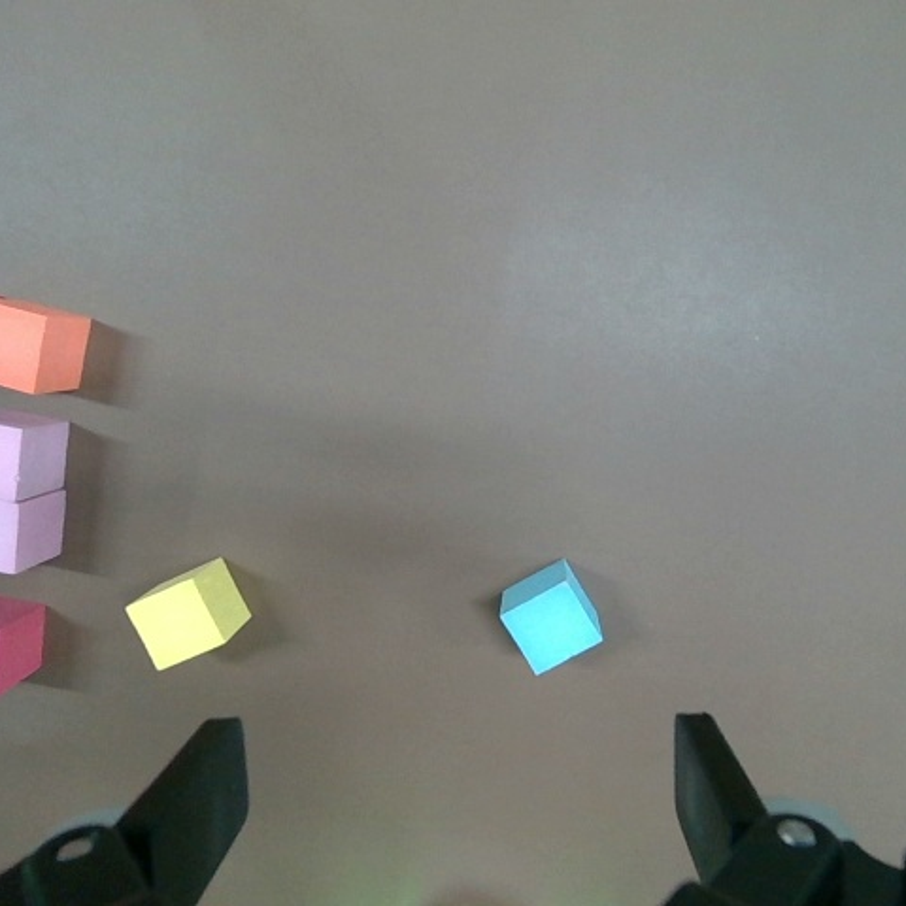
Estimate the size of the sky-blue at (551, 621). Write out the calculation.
Real size ≈ 7.6 cm
Edges: (526, 576), (571, 657)
Apparent size = √((571 - 526)² + (657 - 576)²) = 93 px
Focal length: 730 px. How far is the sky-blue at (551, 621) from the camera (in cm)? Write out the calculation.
Distance from the camera = focal length · real size / apparent size = 730 · 7.6 / 93 = 59.7 cm
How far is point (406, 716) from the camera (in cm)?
65.7
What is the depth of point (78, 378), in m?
0.612
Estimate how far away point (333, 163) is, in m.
0.581
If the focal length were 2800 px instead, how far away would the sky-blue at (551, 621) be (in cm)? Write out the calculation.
Distance from the camera = focal length · real size / apparent size = 2800 · 7.6 / 93 = 228.8 cm
